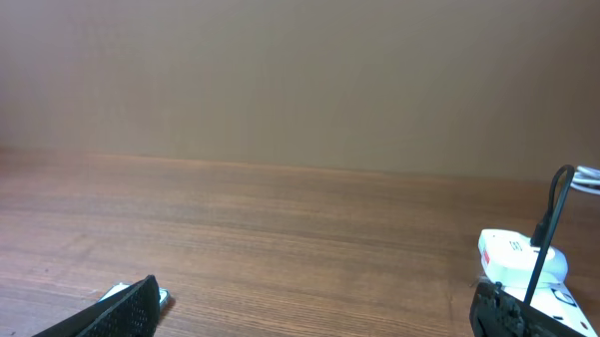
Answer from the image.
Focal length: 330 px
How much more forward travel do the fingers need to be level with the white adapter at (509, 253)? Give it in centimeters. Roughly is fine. around 19 centimeters
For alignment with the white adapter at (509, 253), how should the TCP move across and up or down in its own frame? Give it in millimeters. right 188 millimeters; down 126 millimeters
